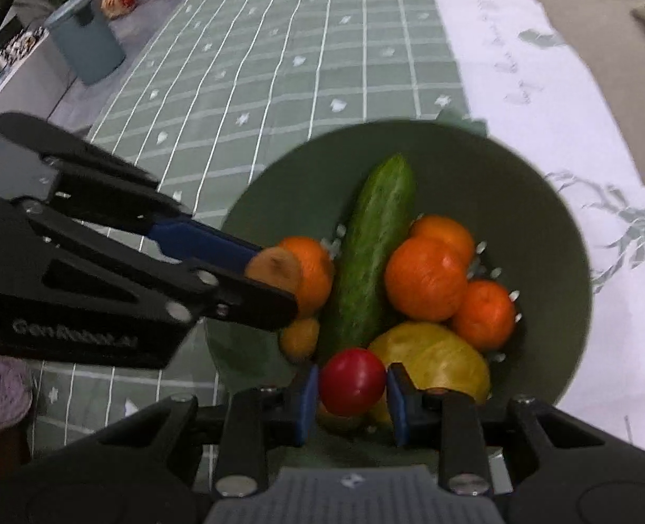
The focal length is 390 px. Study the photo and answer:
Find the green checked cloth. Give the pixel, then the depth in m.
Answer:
(281, 56), 0.427 m

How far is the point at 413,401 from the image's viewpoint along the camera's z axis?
4.06 inches

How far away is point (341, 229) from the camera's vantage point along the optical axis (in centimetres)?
28.1

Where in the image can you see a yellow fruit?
(433, 356)

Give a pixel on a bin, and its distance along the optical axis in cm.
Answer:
(86, 37), 124.6 cm

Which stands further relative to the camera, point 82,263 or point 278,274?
point 278,274

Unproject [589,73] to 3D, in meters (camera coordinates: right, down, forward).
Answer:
(0.292, -0.217, 0.329)

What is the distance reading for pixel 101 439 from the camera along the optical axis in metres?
0.064

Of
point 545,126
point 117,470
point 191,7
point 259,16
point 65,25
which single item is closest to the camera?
point 117,470

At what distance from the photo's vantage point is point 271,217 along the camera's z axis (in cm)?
24.0

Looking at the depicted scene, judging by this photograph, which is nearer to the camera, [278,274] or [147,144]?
[278,274]

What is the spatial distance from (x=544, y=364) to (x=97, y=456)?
187 mm

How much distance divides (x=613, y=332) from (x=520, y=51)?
1.074 feet

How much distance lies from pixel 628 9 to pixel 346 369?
68.9 centimetres

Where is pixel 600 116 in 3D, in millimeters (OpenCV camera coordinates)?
(271, -149, 299)

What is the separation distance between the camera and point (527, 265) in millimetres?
212

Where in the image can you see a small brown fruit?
[275, 269]

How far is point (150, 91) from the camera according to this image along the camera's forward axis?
1.514ft

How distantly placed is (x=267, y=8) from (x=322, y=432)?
0.581m

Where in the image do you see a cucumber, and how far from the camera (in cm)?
(375,245), 22.5 cm

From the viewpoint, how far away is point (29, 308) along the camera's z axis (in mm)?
66

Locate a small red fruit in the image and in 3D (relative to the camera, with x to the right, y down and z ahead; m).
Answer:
(352,381), at (0.010, 0.043, 0.138)

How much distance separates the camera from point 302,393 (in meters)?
0.108
